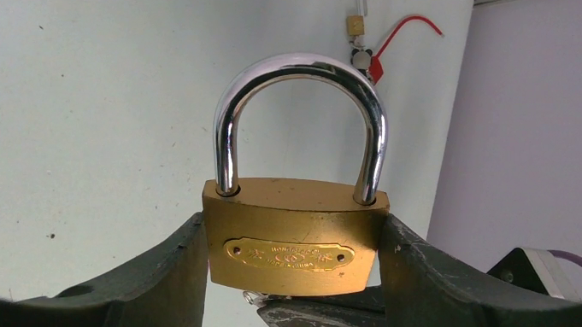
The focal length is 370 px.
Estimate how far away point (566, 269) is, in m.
0.641
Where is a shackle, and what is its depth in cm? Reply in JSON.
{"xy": [287, 67], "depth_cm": 10.5}
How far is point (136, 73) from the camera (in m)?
0.337
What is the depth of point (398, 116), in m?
0.642
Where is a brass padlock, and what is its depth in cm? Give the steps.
Position in the image: (295, 229)
Endpoints: (216, 174), (379, 174)
Size in pixels = 379 - 216 = 163 px
Physical size ~ 5.6 cm
Depth = focal length * physical size / size in pixels = 370 * 5.6 / 163 = 12.7 cm
